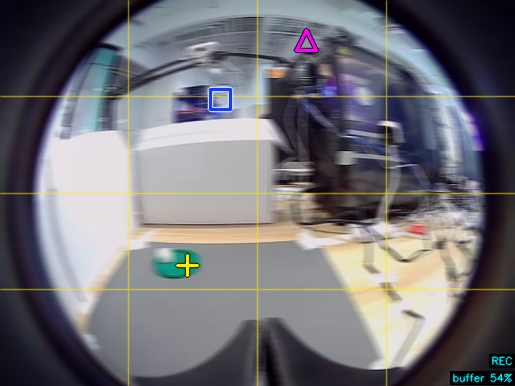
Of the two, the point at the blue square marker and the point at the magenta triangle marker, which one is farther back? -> the point at the blue square marker
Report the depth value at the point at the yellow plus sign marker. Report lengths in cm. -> 35.3 cm
